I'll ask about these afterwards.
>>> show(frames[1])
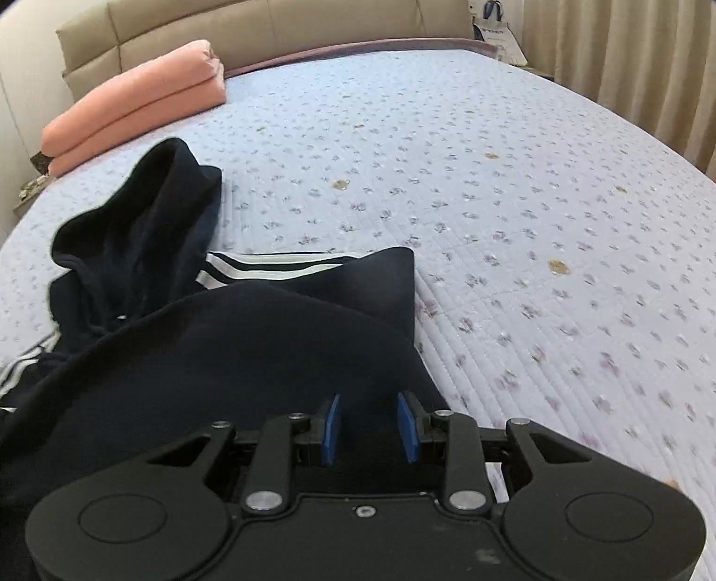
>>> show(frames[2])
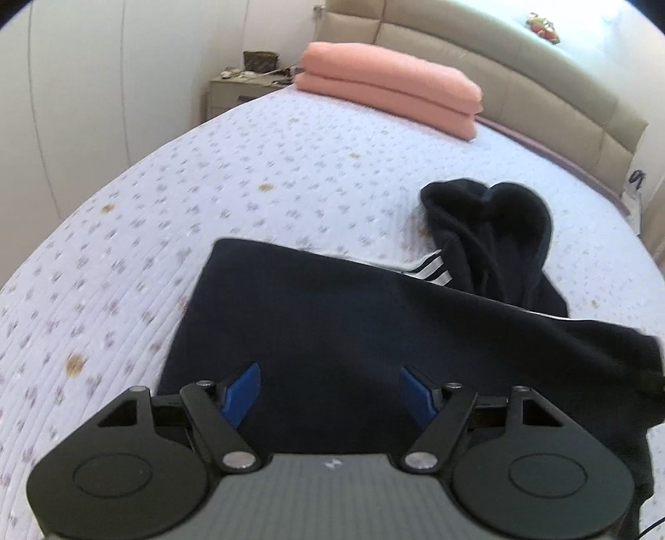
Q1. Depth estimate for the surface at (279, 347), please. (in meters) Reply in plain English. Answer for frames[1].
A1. The surface at (279, 347) appears at a camera distance of 0.178 metres.

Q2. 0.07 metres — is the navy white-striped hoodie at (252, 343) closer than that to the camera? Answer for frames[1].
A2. Nope

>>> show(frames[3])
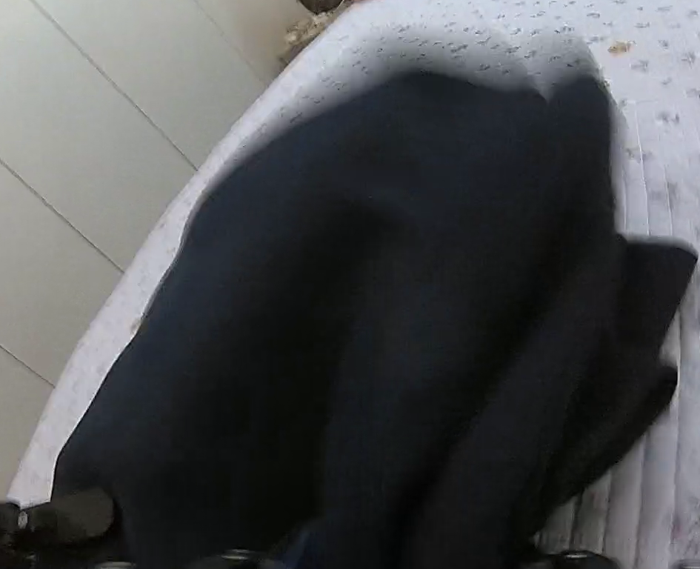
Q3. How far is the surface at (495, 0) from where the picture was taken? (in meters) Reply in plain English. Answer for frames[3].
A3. Relative to the camera, the surface at (495, 0) sits at a depth of 0.591 metres.

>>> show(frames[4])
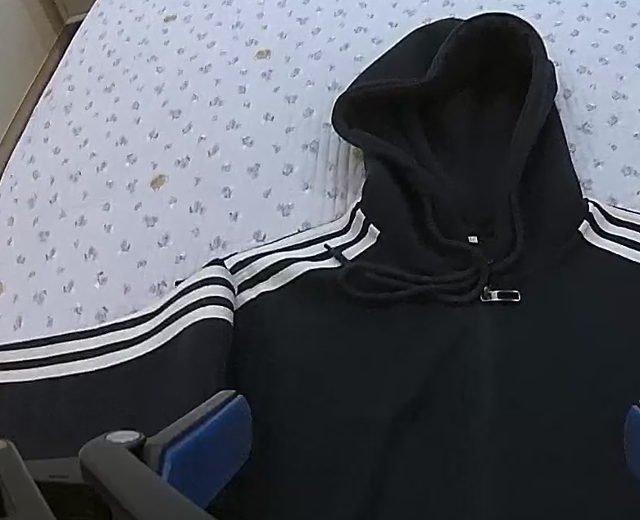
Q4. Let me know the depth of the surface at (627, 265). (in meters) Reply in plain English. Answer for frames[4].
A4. The surface at (627, 265) sits 0.476 metres from the camera.

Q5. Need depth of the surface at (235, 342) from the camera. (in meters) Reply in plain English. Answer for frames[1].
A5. Measured from the camera, the surface at (235, 342) is 0.179 metres away.

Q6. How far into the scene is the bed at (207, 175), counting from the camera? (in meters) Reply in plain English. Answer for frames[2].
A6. In camera coordinates, the bed at (207, 175) has a depth of 0.404 metres.

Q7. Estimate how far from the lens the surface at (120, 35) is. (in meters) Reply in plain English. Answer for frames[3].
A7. From the lens, the surface at (120, 35) is about 1.406 metres away.

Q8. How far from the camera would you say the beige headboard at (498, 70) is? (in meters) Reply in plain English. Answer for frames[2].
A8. Seen from the camera, the beige headboard at (498, 70) lies at a depth of 1.018 metres.

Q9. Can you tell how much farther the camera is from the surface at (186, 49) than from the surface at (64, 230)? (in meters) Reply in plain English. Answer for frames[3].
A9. Behind the surface at (64, 230), at a greater camera distance, sits the surface at (186, 49), by 0.351 metres.

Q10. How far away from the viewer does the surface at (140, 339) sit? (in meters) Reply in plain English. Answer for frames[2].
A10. Looking through the camera, the surface at (140, 339) is about 0.217 metres away.

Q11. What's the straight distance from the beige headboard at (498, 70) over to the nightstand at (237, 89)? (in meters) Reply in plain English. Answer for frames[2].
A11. The segment joining the beige headboard at (498, 70) and the nightstand at (237, 89) has a length of 1.292 metres.

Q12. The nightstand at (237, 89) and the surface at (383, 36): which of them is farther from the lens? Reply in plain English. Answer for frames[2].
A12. Of the nightstand at (237, 89) and the surface at (383, 36), the one sitting further away is the nightstand at (237, 89).

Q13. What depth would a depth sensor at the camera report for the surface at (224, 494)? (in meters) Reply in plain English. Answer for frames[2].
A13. In camera coordinates, the surface at (224, 494) has a depth of 0.048 metres.

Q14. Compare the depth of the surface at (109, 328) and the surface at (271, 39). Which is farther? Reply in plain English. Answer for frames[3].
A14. When the surface at (109, 328) and the surface at (271, 39) are compared by camera distance, the farther is the surface at (271, 39).

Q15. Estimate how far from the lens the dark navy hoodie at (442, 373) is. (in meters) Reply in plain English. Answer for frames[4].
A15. The scene depth at the dark navy hoodie at (442, 373) is 0.465 metres.

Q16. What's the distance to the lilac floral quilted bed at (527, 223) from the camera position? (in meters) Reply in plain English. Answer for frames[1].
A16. Seen from the camera, the lilac floral quilted bed at (527, 223) lies at a depth of 0.331 metres.

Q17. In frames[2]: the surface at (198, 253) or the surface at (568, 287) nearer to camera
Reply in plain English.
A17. Between the surface at (198, 253) and the surface at (568, 287), the one more in the foreground is the surface at (198, 253).

